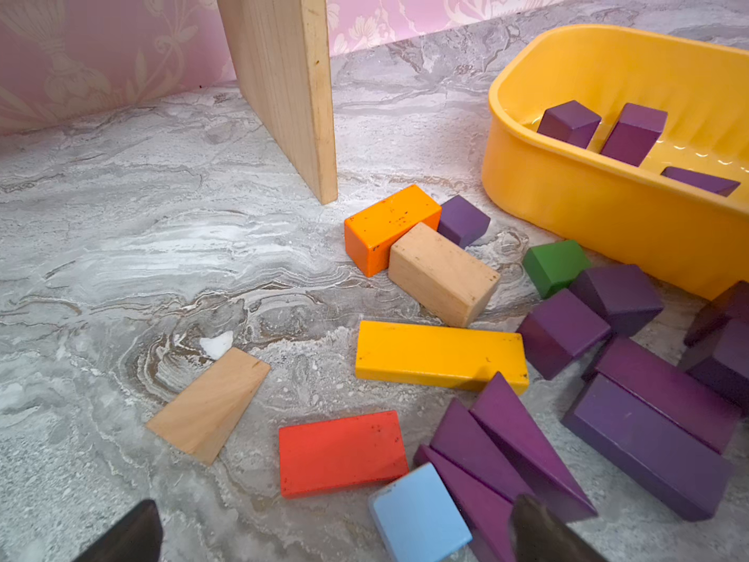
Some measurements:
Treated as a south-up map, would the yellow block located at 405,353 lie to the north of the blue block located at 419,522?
No
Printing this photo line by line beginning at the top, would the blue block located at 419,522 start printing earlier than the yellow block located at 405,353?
No
